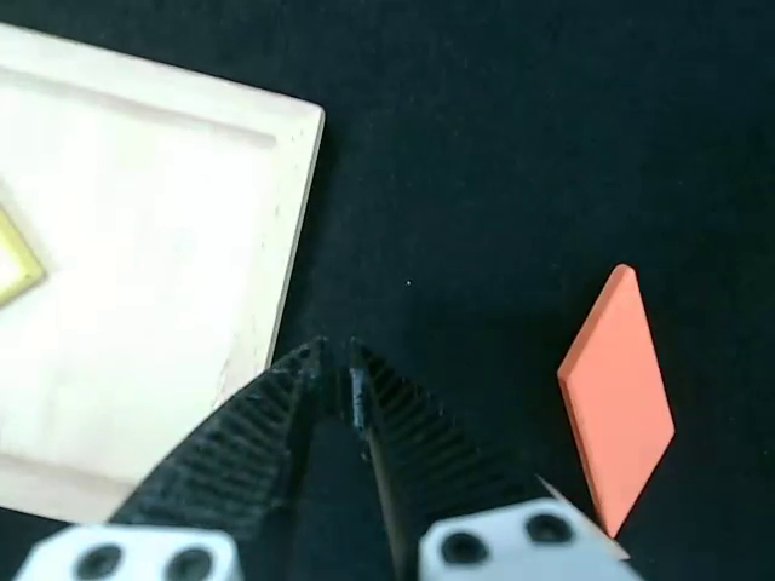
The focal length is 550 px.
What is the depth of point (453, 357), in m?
0.152
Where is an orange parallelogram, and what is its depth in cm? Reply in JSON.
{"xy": [618, 401], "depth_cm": 14.4}
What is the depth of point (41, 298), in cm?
14.9
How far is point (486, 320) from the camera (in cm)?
15.2
